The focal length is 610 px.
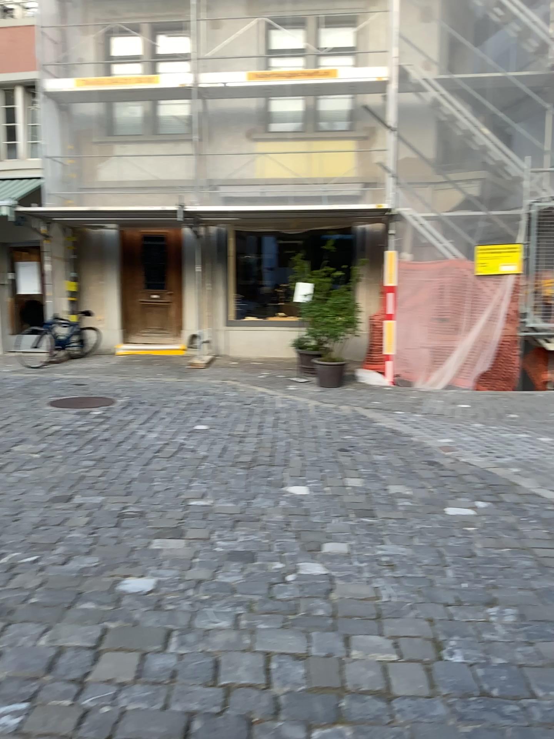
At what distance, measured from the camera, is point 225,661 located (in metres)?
2.11

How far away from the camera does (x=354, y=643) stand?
2.25m

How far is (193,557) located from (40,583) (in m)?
0.69

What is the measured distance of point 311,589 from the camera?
266 centimetres

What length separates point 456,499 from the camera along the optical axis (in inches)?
155

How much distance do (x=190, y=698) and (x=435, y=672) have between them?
0.84 metres

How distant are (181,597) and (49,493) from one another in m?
1.67

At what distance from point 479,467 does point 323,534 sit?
193cm

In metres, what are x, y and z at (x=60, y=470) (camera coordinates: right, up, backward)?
(-1.52, -0.77, -4.33)

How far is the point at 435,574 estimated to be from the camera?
2.83 m

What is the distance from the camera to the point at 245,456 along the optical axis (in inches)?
192

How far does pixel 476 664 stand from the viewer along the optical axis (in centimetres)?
215

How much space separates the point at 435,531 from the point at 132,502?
179 cm

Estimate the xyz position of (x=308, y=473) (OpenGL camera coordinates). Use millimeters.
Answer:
(241, -821, -4484)

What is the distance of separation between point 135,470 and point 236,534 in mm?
1350

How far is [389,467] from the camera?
15.4 ft

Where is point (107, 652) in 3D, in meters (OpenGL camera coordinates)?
(-0.59, -1.02, -2.15)

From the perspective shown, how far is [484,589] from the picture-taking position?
269cm
